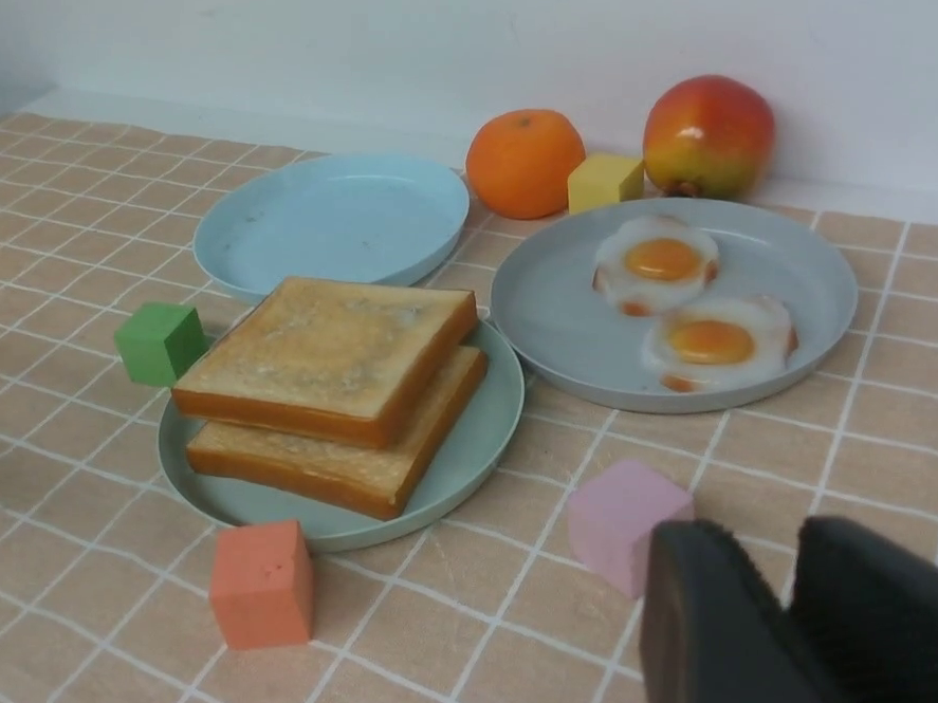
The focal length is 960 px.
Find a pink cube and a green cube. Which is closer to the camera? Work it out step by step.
Pink cube: pixel (626, 500), depth ≈ 37.9 cm
Green cube: pixel (161, 336), depth ≈ 52.8 cm
Comparison: 37.9 < 52.8
Closer: pink cube
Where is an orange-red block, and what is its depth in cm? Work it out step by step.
Location: (263, 569)
Edge pixels: (254, 526), (267, 646)
Apparent size = √((267 − 254)² + (646 − 526)²) = 121 px
Actual size ≈ 4.8 cm
Distance from the camera = focal length × actual size ÷ apparent size = 960 × 4.8 ÷ 121 = 38.1 cm
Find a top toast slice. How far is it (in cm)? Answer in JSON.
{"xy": [320, 368], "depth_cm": 45.8}
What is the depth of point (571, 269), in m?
0.569
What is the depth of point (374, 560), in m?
0.419
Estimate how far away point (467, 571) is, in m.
0.407
